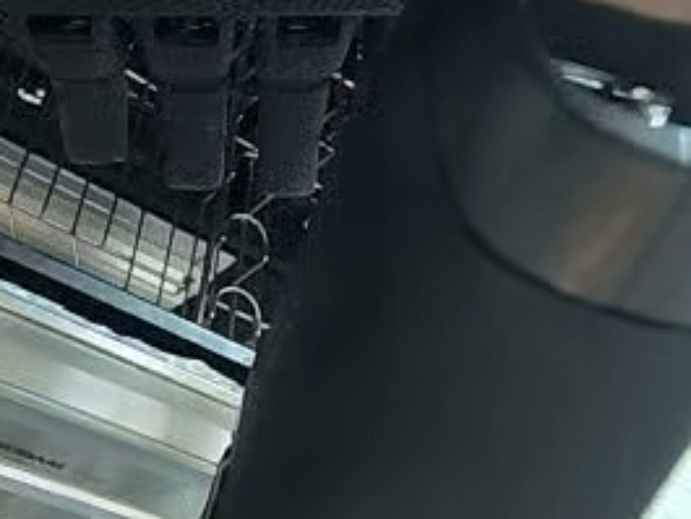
Depth of pixel [580, 421] from the viewer? Answer: Roughly 7.4 cm.
Judging from the image, how far is pixel [455, 189] from pixel [303, 517]? Answer: Roughly 4.1 cm.
What's the camera depth reading for pixel [316, 429]? Answer: Roughly 8.3 cm.
Relative to pixel [455, 189], how far back does pixel [303, 517] sit? Answer: Roughly 2.2 cm.
Does pixel [468, 186] or pixel [121, 53] sit farther from the camera? Answer: Pixel [121, 53].
Pixel [627, 509] is how far from the camera? Answer: Roughly 8.2 cm.
What distance separates pixel [468, 186] from pixel [627, 509]? Answer: Roughly 3.7 cm.
